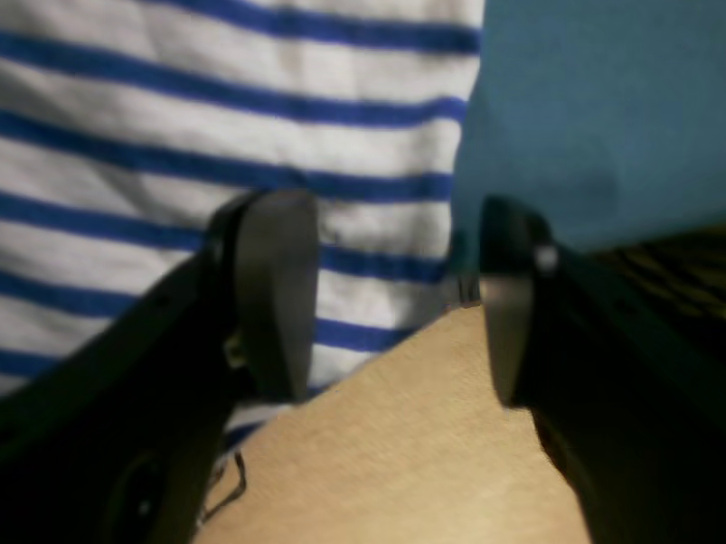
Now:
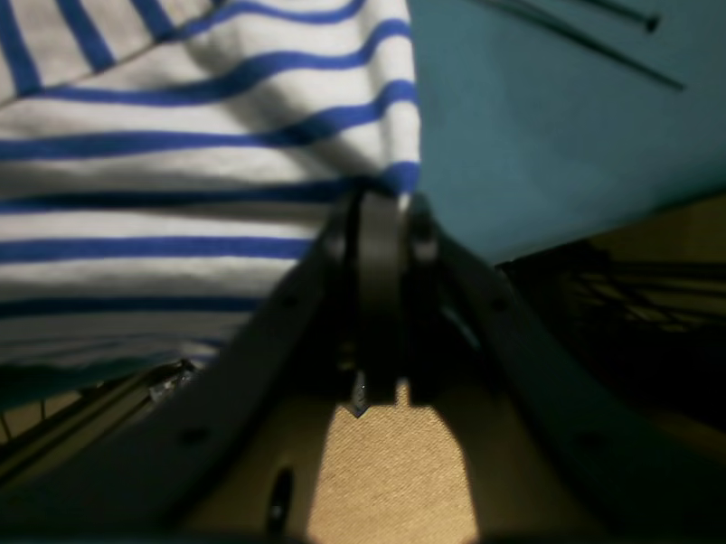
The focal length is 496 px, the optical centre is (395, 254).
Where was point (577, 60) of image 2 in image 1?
out of view
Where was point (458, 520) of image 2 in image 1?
[444, 470]
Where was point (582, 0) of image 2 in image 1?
out of view
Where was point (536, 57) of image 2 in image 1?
out of view
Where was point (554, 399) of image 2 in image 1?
on the gripper
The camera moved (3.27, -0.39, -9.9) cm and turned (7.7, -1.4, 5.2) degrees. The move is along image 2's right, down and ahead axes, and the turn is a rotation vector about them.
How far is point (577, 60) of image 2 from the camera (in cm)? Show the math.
Match in image 1: out of view, so can't triangulate
Depth ≈ 23.1 cm
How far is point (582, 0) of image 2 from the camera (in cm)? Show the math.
Match in image 1: out of view, so can't triangulate
Depth ≈ 23.2 cm
